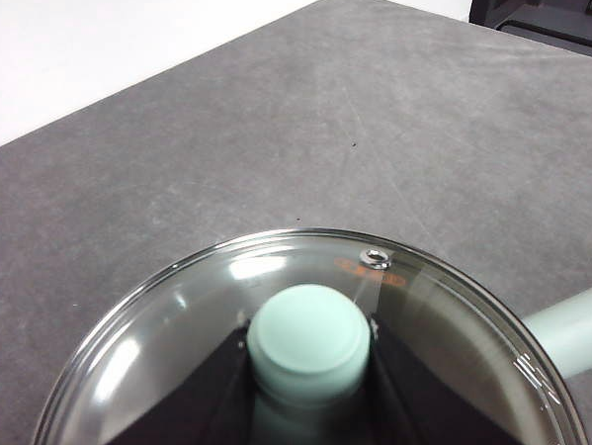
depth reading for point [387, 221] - 399 mm
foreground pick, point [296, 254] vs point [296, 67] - point [296, 254]
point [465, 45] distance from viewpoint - 638 mm
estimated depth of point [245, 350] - 101 mm
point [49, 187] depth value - 436 mm
